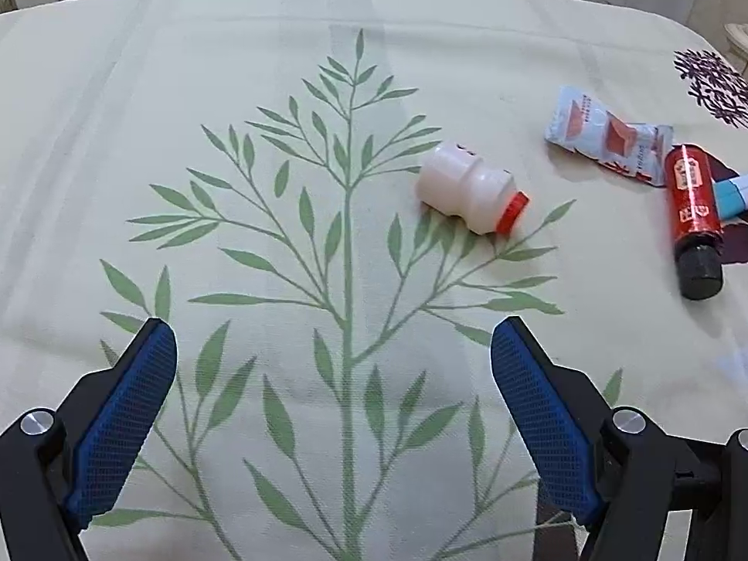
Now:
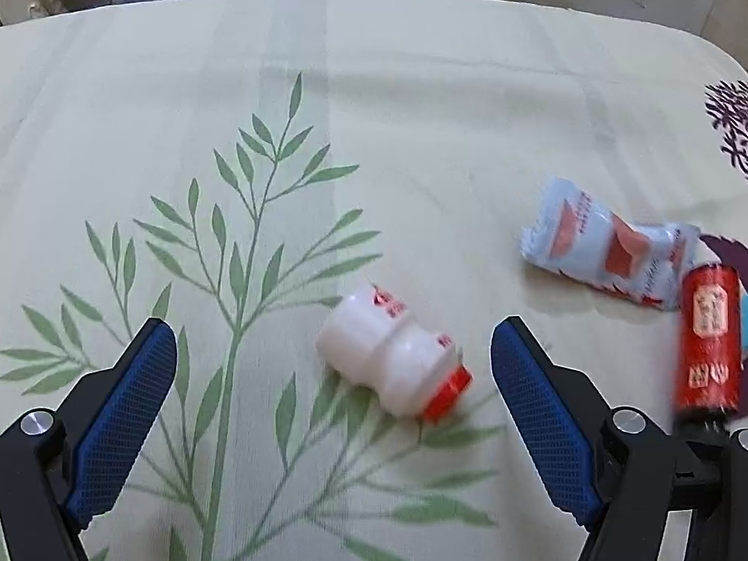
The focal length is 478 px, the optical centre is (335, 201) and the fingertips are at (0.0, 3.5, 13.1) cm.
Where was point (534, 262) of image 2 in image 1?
[556, 141]
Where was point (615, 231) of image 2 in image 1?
[610, 122]
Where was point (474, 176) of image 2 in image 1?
[504, 97]
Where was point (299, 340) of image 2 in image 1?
[395, 192]
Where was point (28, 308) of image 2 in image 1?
[158, 186]
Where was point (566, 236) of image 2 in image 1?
[576, 124]
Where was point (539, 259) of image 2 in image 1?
[559, 139]
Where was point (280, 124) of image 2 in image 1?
[351, 62]
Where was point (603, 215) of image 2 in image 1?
[600, 111]
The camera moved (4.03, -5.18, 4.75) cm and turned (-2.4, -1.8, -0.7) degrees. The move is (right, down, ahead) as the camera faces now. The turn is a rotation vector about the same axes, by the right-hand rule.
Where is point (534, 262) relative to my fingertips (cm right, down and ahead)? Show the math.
Same point in image 1: (556, 141)
Lens distortion: noticeable, but triangulation still works here
Corrected for the turn = (556, 141) rotated by (2.4, 1.8, 0.7) degrees = (577, 122)
Shift in y = 122 - 262 = -140 px
Pixels from centre = 122 - 201 = -79 px
Depth = (focal length · move down - pixels from centre · move ahead) / shift = (478 · (-5.18) - (-79) · 4.75) / (-140) = (-2476.04 - (-375.25)) / (-140) = -2100.79 / (-140) = 15.0 cm
Right of the camera ≈ 6.7 cm
Down from the camera ≈ 2.1 cm
From the fingertips = (right, down, depth) - fingertips = (6.7, 2.1, 15.0) - (0.0, 3.5, 13.1) = (6.7, -1.4, 1.9) cm
Between the fingers? no
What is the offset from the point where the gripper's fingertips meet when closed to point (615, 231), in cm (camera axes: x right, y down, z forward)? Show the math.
Same point in image 1: (610, 122)
Lens distortion: too large to triangulate
Depth by eye ≈ 13.7 cm
Right of the camera ≈ 9.1 cm
Down from the camera ≈ 1.0 cm
From the fingertips = (right, down, depth) - fingertips = (9.1, 1.0, 13.7) - (0.0, 3.5, 13.1) = (9.1, -2.5, 0.6) cm
Between the fingers? no
